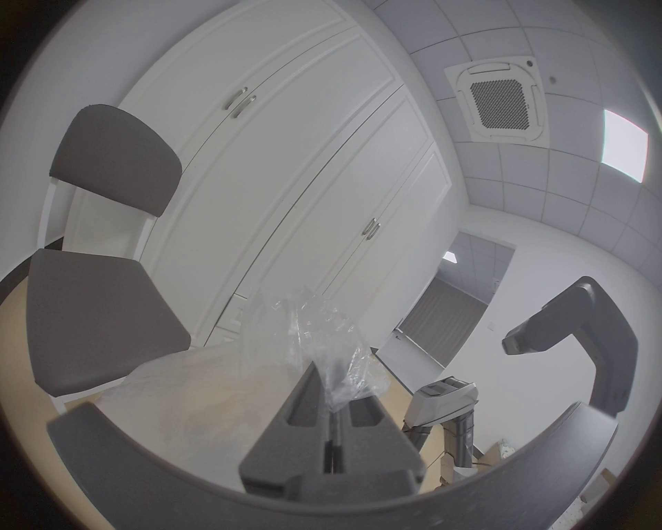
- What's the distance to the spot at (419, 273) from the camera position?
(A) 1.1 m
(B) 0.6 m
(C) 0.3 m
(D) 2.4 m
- D
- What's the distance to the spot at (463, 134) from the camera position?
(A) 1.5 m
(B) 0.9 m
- A
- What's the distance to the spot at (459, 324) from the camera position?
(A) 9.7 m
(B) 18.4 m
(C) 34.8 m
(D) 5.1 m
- D
